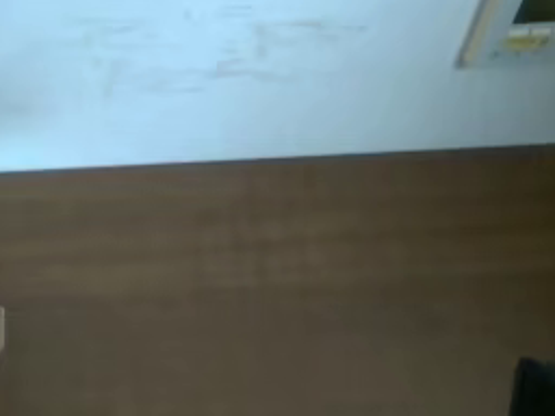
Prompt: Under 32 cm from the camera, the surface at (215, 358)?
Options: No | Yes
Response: No

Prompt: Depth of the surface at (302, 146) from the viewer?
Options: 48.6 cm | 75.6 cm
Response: 75.6 cm

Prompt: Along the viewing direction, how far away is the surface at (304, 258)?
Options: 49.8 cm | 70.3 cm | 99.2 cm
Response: 70.3 cm

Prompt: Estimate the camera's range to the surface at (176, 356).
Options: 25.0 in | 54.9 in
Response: 25.0 in

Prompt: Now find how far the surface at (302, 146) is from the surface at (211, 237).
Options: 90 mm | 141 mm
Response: 141 mm

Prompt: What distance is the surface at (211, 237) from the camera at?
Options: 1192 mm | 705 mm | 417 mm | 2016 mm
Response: 705 mm

